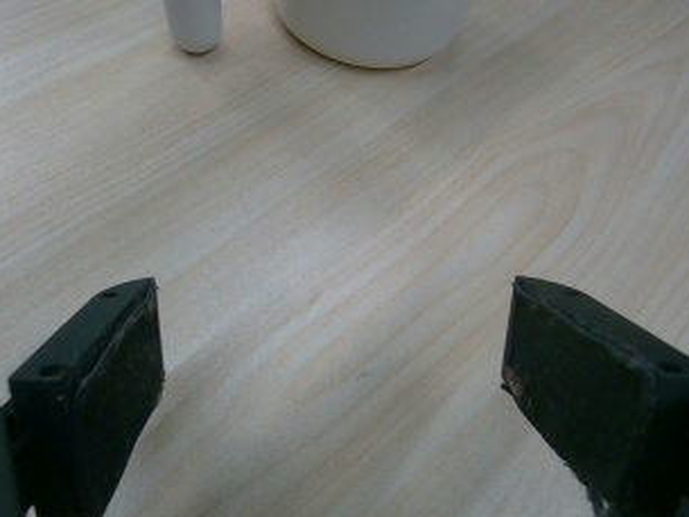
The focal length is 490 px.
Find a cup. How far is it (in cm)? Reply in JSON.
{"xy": [371, 28], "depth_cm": 15.7}
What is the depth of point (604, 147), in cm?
16.6
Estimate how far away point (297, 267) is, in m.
0.133
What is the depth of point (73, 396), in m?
0.062
